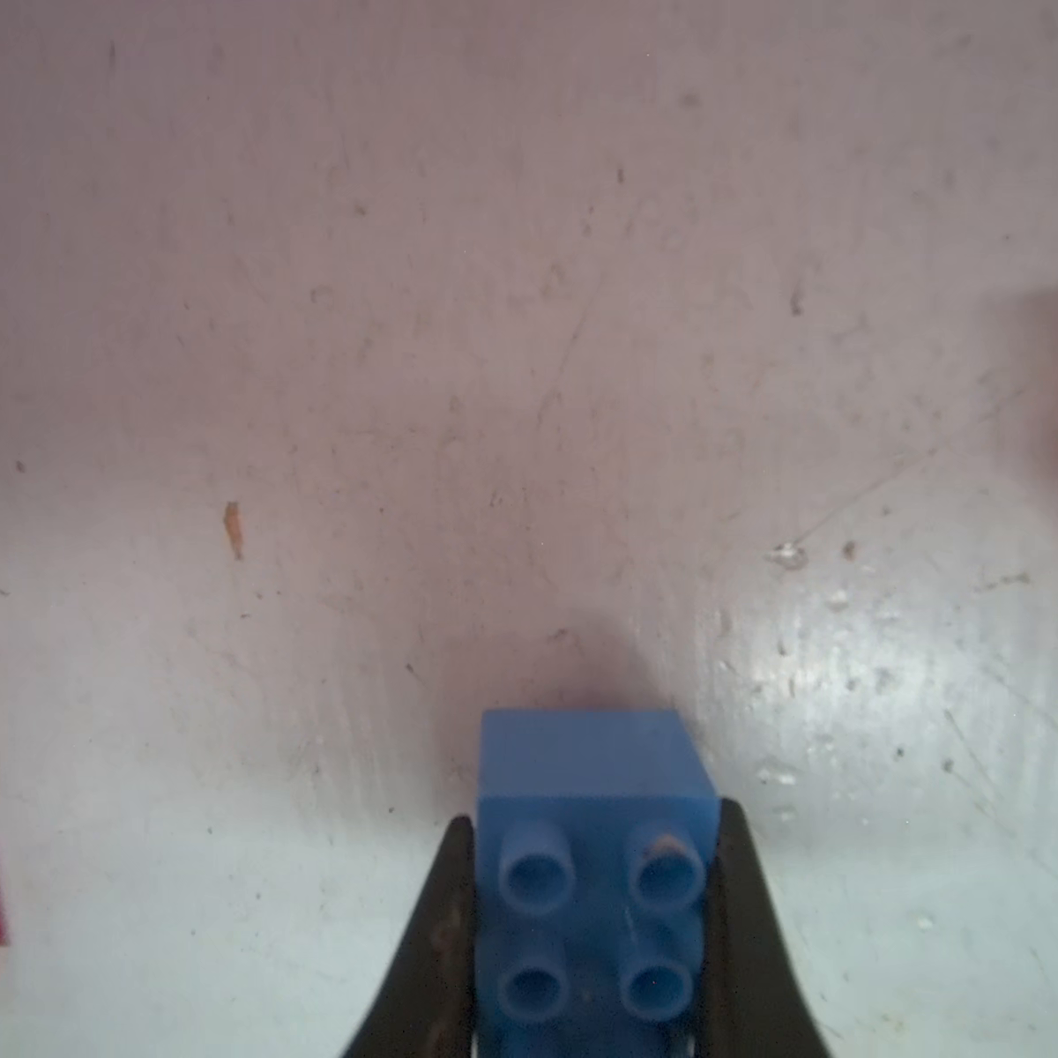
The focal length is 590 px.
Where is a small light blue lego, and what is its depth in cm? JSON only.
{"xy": [600, 806], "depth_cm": 7.7}
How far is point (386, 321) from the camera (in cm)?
9.4
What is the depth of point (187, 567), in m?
0.108
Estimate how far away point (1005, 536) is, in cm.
8.7
